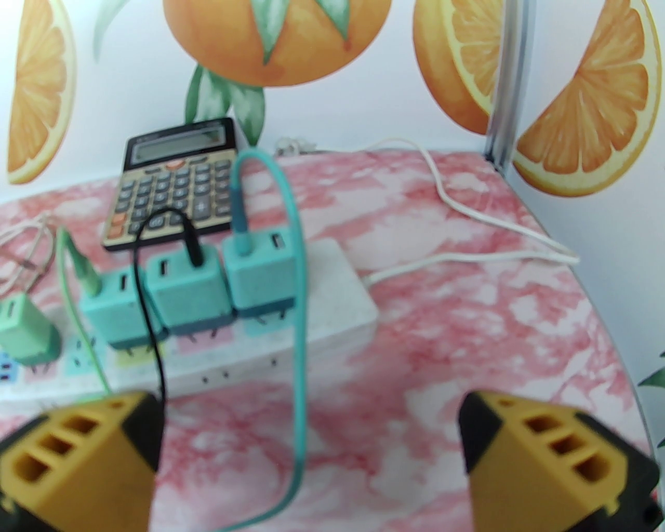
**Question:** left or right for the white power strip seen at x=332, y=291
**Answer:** right

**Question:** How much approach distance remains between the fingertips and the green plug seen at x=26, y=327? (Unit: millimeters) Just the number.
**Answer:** 50

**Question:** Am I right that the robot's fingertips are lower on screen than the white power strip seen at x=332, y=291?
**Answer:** yes

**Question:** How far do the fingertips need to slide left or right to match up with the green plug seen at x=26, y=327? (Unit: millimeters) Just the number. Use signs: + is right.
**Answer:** -168

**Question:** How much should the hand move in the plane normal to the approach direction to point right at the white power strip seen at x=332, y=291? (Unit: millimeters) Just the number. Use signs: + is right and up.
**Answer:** (11, -34)

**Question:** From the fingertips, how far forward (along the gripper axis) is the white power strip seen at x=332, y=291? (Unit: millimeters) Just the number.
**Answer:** 120

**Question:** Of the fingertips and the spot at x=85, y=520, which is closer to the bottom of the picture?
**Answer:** the spot at x=85, y=520

